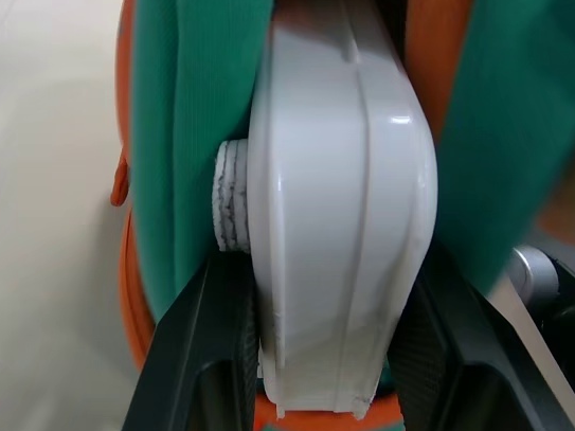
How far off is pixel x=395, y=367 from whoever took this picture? 7.8 cm
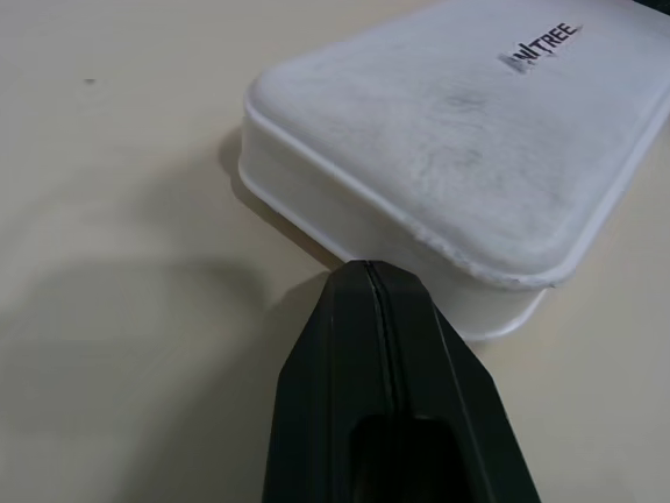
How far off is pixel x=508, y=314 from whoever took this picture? 9.3 cm
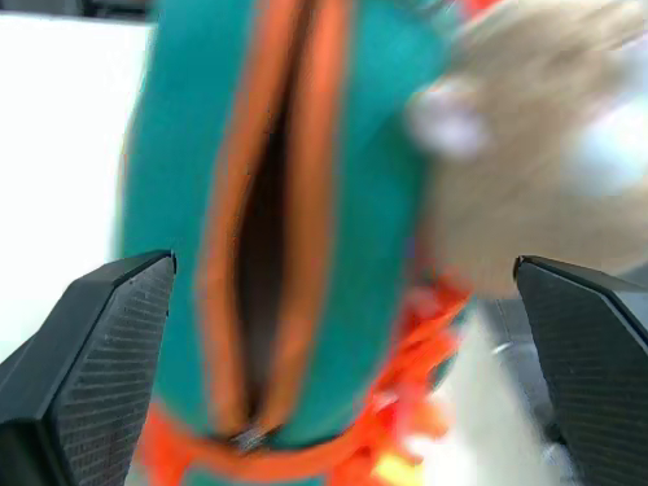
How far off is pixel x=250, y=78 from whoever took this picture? 12.2 cm
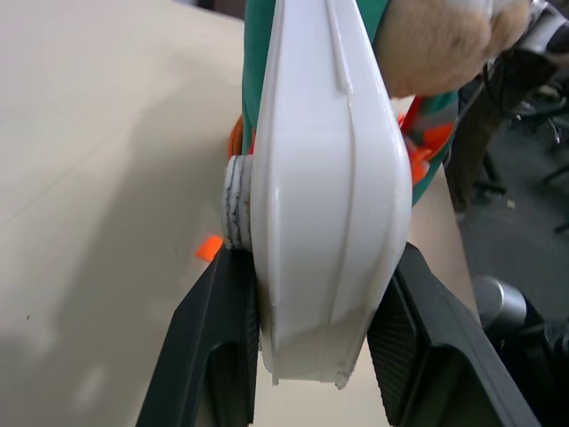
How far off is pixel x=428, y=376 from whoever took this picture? 5.8 cm
